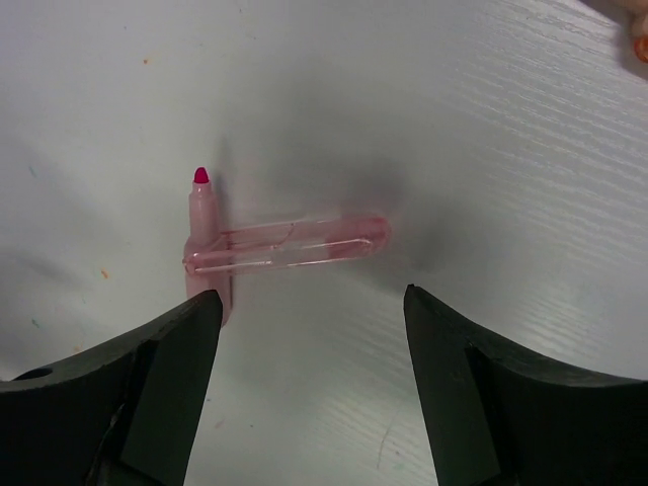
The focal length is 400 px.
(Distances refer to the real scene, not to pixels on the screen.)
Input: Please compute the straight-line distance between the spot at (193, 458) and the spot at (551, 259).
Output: In the real scene, the spot at (193, 458) and the spot at (551, 259) are separated by 23.5 centimetres, point to point.
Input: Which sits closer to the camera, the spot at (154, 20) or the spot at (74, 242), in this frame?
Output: Weighing the spot at (154, 20) against the spot at (74, 242) for camera distance, the nearer is the spot at (154, 20).
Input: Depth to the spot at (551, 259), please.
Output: In this image, the depth of the spot at (551, 259) is roughly 13.7 centimetres.
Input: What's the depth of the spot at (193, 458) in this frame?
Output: From where the picture was taken, the spot at (193, 458) is about 25.0 centimetres away.
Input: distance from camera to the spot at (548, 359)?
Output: Judging by eye, the spot at (548, 359) is 8.3 centimetres from the camera.
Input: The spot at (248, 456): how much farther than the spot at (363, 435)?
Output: Seen from the camera, the spot at (248, 456) lies further off than the spot at (363, 435) by about 3.6 centimetres.
